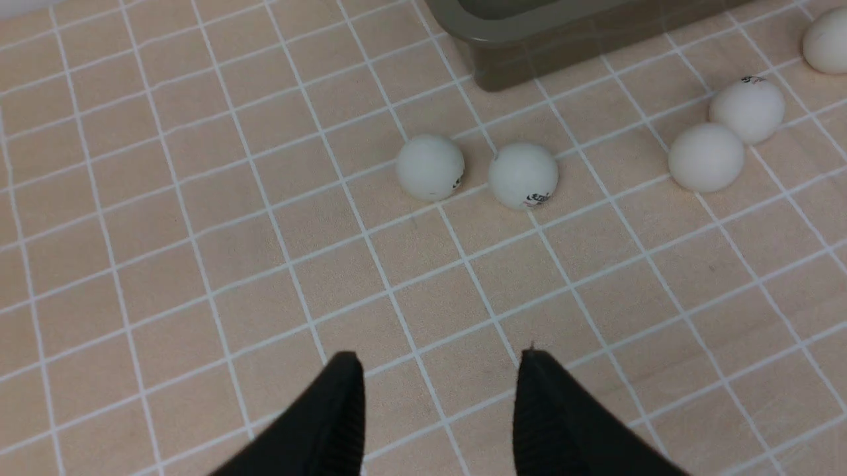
<question>Could a parallel gripper set to 27 mm close around the white table tennis ball at pixel (x=521, y=169)?
Options: Yes | No</question>
<answer>No</answer>
<question>Say the depth of the plain ball at pixel (x=707, y=149).
Options: 332 mm | 159 mm | 692 mm</question>
<answer>332 mm</answer>
<question>What is the distance between the camera and the white table tennis ball at pixel (x=521, y=169)?
Options: 209 mm | 519 mm | 329 mm</question>
<answer>329 mm</answer>
